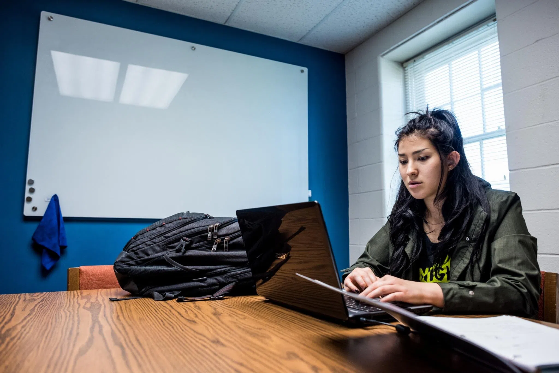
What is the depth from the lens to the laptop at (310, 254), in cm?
77.6
